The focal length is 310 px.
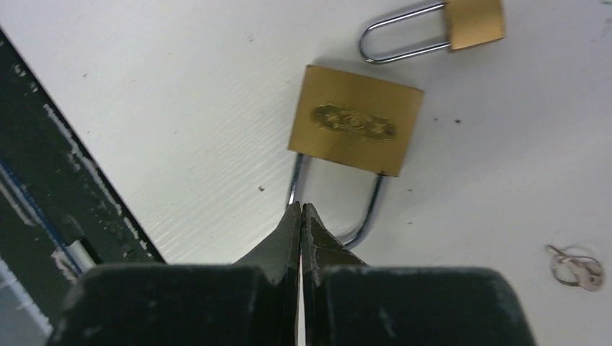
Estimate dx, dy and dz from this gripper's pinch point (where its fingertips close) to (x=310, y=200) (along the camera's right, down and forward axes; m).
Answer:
(0.006, 0.000, 0.052)

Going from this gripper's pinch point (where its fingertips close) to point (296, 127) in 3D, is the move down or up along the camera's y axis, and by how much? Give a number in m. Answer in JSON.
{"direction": "up", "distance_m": 0.044}

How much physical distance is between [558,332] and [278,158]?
201 millimetres

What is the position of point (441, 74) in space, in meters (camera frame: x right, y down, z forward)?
(0.078, -0.057, 0.176)

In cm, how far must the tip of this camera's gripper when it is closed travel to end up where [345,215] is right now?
5.7

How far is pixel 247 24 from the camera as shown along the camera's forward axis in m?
0.190

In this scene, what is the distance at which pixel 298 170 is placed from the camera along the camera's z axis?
0.199 m

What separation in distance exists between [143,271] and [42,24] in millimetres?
269

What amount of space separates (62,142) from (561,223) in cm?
33.2

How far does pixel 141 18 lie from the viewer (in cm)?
20.2

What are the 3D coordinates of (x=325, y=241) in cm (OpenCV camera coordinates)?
(0.7, 2.1, 9.7)

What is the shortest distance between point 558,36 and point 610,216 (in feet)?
0.340

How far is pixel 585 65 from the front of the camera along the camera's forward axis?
164 mm

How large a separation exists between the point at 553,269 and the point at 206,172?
0.222 m

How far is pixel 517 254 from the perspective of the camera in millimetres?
184

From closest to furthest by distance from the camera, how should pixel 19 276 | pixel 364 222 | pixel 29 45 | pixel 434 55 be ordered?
pixel 434 55 → pixel 364 222 → pixel 29 45 → pixel 19 276

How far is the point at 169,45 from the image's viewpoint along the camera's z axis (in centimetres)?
20.1

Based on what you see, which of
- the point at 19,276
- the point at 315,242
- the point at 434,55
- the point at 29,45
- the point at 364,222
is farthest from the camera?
the point at 19,276

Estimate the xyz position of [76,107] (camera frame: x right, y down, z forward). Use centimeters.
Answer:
(-16.3, -4.7, 22.0)

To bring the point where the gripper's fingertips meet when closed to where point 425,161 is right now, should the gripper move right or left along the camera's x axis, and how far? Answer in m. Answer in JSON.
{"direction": "right", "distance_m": 0.074}

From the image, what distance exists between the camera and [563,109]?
0.169 metres

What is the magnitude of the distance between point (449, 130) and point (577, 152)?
2.70 inches

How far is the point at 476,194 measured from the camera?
183 mm

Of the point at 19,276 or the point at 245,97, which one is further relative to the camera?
the point at 19,276

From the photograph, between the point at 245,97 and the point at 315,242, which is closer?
the point at 315,242

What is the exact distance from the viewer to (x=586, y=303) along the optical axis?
0.182 meters

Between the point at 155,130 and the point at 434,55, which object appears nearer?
the point at 434,55
